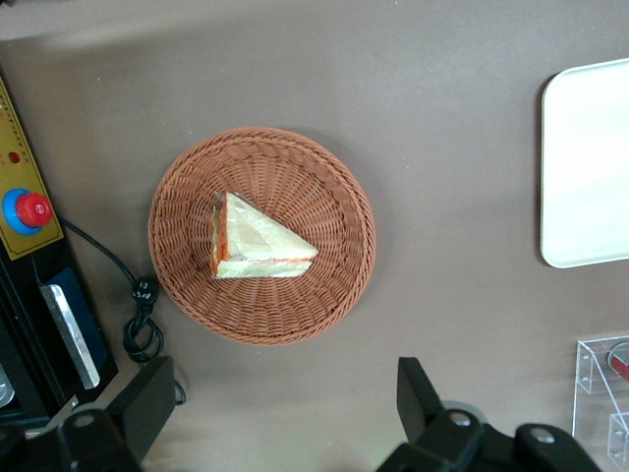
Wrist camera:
### In the camera image, does the sandwich fail to be on the gripper's left?
[1] yes
[2] no
[2]

### If someone said the camera shows the sandwich on the gripper's right, would you agree or disagree?
[1] disagree
[2] agree
[1]

